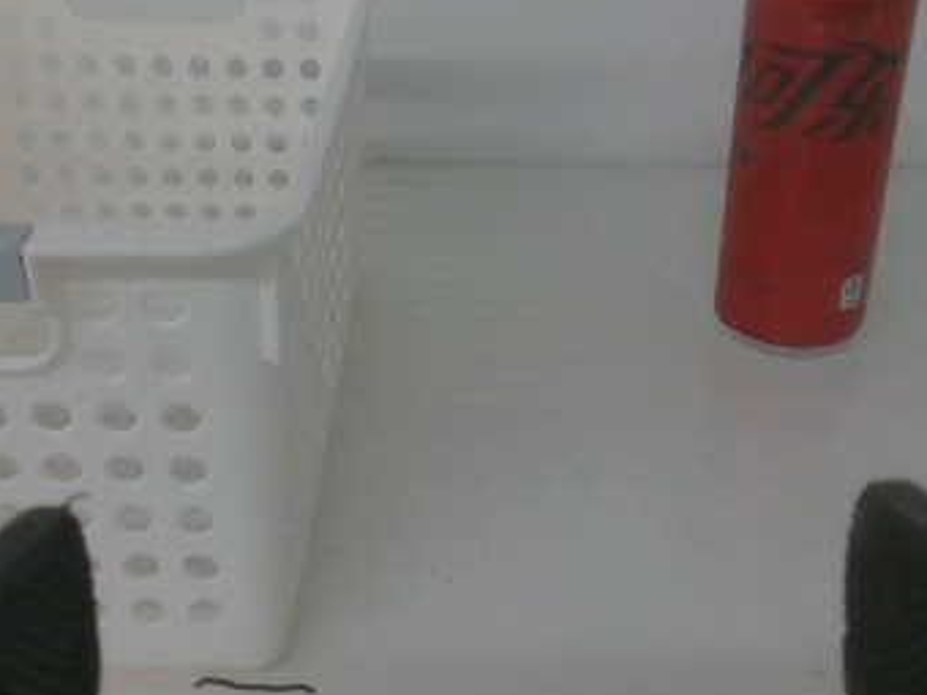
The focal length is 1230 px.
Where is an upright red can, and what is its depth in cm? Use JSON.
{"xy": [813, 143], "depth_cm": 41.4}
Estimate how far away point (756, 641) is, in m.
0.344
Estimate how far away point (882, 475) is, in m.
0.408
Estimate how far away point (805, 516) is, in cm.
39.0
